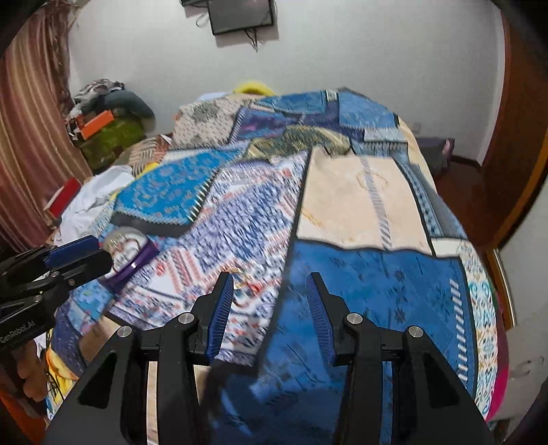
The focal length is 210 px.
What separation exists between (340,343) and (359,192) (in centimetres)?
25.4

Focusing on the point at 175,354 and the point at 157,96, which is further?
the point at 157,96

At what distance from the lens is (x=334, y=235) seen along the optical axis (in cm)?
21.8

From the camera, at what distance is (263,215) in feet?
0.787

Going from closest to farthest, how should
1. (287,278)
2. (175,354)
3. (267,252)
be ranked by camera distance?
(175,354)
(287,278)
(267,252)

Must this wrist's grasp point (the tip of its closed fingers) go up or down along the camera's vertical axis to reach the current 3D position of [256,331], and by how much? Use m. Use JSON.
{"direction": "down", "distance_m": 0.041}

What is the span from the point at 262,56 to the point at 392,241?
4.720 feet

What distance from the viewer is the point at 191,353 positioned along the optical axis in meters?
0.064

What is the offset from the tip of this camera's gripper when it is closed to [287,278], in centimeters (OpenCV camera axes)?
(1.8, 0.9, 5.4)

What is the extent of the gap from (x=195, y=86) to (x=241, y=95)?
0.878m

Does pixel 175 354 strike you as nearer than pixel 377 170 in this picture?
Yes

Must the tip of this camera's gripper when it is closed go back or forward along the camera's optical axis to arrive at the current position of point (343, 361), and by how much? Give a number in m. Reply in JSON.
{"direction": "back", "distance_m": 0.067}

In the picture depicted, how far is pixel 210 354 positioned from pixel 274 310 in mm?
97

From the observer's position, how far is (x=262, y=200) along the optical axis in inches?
9.84

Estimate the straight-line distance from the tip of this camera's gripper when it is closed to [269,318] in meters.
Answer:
0.042

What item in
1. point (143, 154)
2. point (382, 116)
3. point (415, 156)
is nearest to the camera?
point (415, 156)

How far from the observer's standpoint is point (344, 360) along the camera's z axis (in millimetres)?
62

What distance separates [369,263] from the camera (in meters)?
0.185

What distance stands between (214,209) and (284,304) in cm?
20.5

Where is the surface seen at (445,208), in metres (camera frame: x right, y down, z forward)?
(0.273, -0.027, 0.236)

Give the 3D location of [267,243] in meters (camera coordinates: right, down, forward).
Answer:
(0.001, 0.017, 0.211)

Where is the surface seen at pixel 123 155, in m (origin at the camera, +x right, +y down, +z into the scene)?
(-0.860, -0.425, 1.012)

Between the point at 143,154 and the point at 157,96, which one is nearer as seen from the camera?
the point at 143,154

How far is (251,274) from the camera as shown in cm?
19.1

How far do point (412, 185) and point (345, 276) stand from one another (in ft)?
0.701

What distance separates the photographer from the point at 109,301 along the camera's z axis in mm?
217

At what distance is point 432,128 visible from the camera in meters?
1.175
